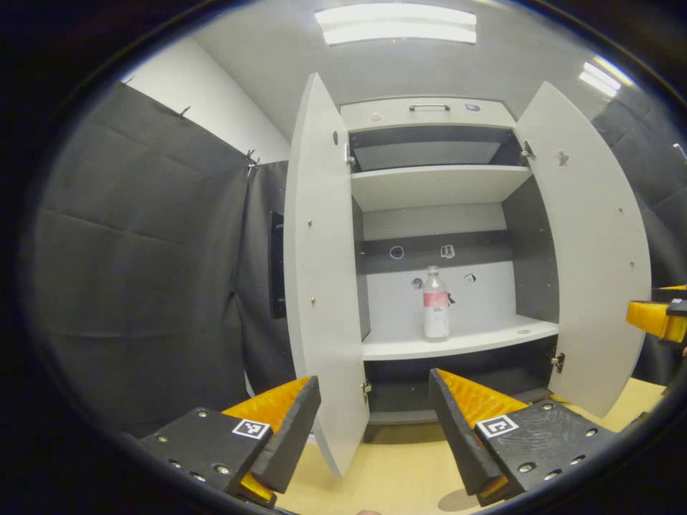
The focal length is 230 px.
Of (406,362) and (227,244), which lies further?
(227,244)

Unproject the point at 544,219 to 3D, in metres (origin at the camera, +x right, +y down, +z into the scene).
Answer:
(0.465, -0.105, 0.376)

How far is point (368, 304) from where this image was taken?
68.2 cm

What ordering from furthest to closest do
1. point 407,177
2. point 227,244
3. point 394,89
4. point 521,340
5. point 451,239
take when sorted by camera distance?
point 394,89 → point 227,244 → point 451,239 → point 407,177 → point 521,340

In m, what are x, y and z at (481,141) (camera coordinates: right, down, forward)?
(0.386, -0.390, 0.493)

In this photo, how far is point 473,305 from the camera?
605 millimetres

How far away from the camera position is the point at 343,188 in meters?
0.46

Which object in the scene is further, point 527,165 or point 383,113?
point 383,113

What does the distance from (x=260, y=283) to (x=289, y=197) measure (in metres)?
0.84

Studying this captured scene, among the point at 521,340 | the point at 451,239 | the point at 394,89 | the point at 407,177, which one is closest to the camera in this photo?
the point at 521,340

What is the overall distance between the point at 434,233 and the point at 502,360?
0.52 meters

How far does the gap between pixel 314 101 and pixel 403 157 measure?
16.57 inches

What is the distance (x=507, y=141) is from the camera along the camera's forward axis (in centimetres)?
45.4

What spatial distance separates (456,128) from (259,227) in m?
0.96

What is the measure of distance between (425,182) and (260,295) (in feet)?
2.81

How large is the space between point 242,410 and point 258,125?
2367 millimetres

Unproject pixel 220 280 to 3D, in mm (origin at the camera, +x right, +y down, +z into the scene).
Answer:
(-551, 110, 908)

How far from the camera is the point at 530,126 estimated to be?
31.3 cm

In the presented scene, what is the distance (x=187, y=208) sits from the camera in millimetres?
776

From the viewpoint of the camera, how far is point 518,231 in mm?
520

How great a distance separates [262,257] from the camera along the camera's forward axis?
3.371ft

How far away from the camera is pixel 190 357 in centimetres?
65.0
